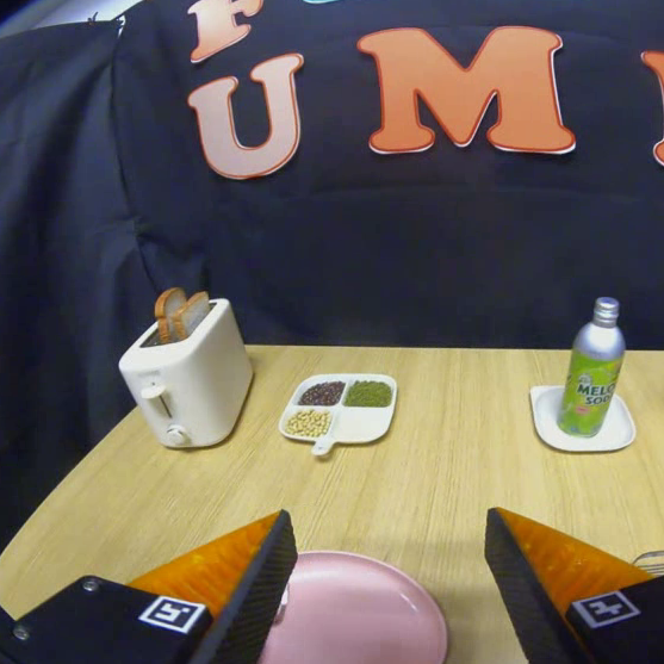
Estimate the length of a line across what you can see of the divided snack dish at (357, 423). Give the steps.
Physical span: about 15.8 cm
Edge pixels: (281, 414), (392, 414)
Apparent span = 392 - 281 = 111 px
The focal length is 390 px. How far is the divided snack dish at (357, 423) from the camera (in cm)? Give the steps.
Distance from the camera = focal length * physical span / apparent span = 390 * 15.8 / 111 = 55.5 cm
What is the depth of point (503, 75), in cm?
45.1
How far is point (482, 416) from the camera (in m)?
0.512
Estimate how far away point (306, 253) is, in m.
0.755
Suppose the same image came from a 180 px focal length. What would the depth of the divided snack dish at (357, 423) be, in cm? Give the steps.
Distance from the camera = focal length * physical span / apparent span = 180 * 15.8 / 111 = 25.6 cm
